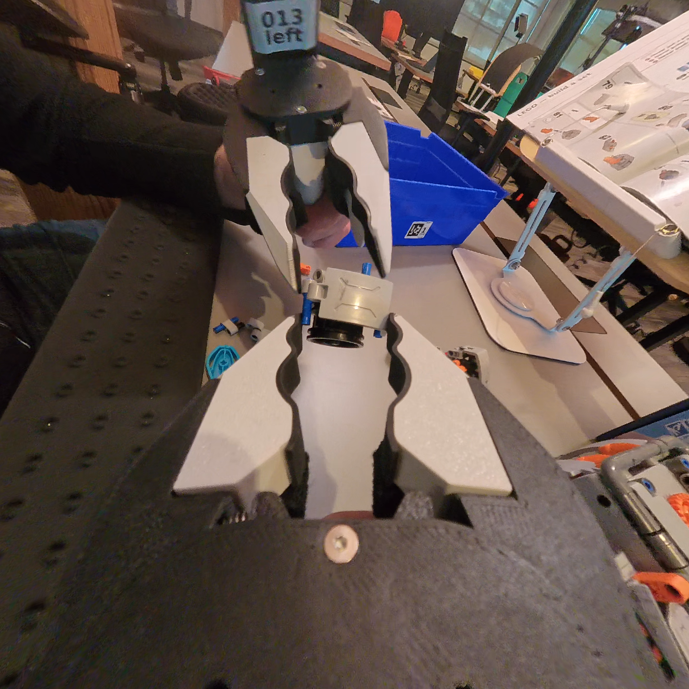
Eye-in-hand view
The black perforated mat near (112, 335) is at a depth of 20.8 centimetres.
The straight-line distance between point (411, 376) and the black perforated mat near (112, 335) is 22.2 centimetres.
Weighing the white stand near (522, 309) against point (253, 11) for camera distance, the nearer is point (253, 11).
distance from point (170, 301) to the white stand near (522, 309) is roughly 45.4 centimetres
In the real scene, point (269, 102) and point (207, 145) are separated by 14.7 centimetres, point to point.
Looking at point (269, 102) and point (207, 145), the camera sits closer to point (269, 102).
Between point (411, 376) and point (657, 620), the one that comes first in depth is point (411, 376).
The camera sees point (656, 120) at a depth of 31.3 centimetres.
